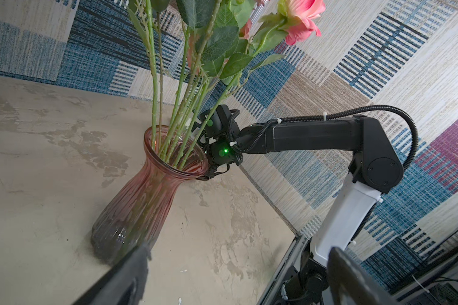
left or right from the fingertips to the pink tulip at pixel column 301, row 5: right
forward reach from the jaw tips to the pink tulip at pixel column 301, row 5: 265 mm
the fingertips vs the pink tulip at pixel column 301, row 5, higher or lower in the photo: lower
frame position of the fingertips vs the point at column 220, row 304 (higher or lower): higher
